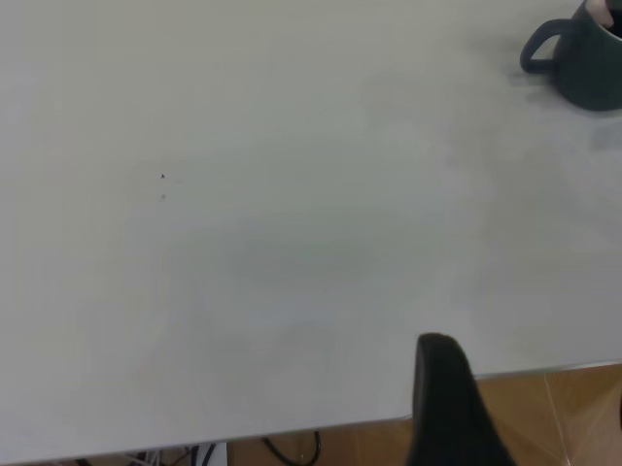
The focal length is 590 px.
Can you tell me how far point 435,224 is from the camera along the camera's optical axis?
1.749 ft

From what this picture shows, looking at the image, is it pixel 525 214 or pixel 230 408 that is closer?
pixel 230 408

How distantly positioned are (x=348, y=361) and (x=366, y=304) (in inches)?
2.02

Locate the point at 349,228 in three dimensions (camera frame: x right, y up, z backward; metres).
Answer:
(0.029, 0.010, -0.533)

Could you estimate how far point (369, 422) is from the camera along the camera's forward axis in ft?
1.533

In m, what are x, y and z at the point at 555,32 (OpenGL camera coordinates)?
(0.208, 0.182, -0.526)

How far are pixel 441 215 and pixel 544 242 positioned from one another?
0.298 feet

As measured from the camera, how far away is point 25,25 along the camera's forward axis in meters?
0.640

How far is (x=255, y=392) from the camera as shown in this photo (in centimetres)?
47.6

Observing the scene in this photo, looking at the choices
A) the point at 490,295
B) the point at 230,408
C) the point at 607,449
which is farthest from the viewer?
the point at 607,449

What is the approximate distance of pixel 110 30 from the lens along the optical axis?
0.634m

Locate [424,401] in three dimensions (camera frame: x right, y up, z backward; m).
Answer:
(0.017, -0.026, -0.097)

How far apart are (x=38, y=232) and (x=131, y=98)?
0.527 ft

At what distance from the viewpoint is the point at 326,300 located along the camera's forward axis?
50.6 cm

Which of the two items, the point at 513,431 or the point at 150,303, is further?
the point at 513,431

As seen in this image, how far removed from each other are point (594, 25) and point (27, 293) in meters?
0.522

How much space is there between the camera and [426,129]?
57.5cm

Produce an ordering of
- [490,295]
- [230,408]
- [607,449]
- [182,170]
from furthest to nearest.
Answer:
[607,449], [182,170], [490,295], [230,408]

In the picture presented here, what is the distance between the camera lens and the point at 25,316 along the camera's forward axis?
1.660 feet

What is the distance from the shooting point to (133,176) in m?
0.560

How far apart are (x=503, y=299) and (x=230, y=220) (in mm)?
248

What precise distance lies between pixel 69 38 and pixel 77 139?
0.425ft
